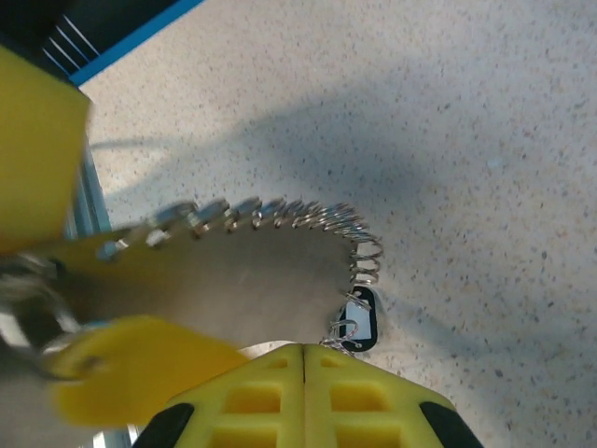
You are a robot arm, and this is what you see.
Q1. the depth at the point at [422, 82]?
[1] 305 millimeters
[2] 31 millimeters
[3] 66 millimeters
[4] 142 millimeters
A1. 1

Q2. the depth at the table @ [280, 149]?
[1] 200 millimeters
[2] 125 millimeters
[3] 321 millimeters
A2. 3

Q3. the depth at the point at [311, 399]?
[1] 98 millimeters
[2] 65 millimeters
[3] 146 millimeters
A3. 2

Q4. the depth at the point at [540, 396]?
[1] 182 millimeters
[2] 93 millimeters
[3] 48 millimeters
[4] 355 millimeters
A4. 1

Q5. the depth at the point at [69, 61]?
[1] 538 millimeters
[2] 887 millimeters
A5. 1

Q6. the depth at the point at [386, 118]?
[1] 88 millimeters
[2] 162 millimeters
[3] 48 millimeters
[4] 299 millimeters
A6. 4

